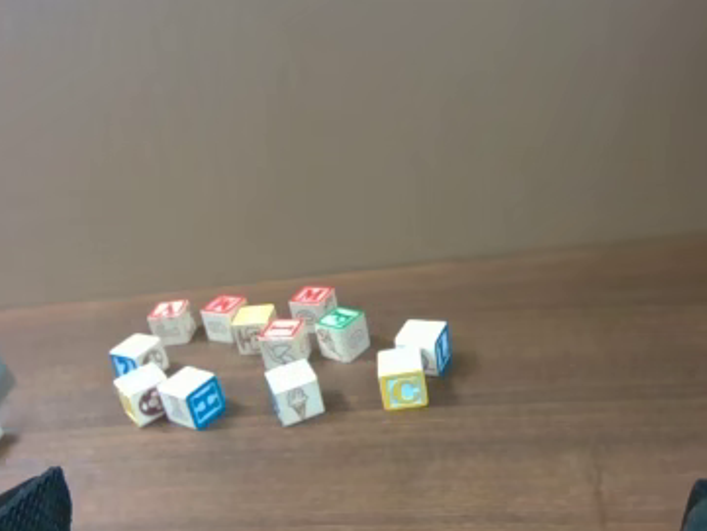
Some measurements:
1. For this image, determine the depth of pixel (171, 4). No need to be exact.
56 cm
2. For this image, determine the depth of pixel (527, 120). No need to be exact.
56 cm
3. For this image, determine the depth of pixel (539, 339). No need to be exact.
47 cm
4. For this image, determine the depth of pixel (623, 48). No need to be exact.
53 cm
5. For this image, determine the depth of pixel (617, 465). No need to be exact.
34 cm
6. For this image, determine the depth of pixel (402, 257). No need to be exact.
64 cm
